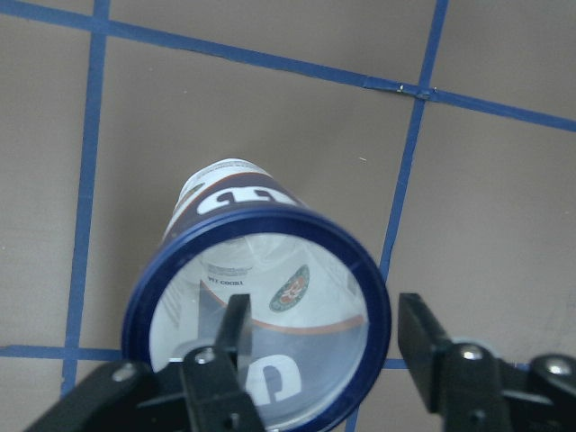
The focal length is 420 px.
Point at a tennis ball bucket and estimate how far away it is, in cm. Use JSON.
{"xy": [240, 236], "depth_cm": 14.5}
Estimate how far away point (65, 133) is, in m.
0.29
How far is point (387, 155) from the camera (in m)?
0.34
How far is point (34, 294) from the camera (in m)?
0.30
